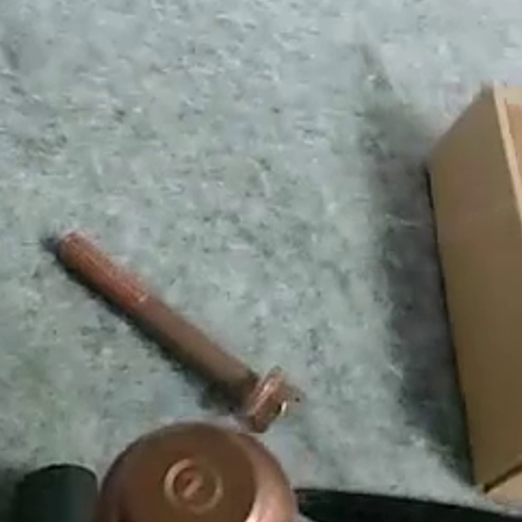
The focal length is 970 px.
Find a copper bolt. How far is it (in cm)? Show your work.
Location: (261, 397)
Endpoints: (72, 233), (281, 413)
Size in pixels = √((281 − 72)² + (413 − 233)²) = 276 px
Physical size ≈ 7.2 cm
Depth = focal length × physical size / size in pixels = 970 × 7.2 / 276 = 25.3 cm
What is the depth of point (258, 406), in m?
0.250
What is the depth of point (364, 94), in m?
0.373
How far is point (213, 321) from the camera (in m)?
0.270
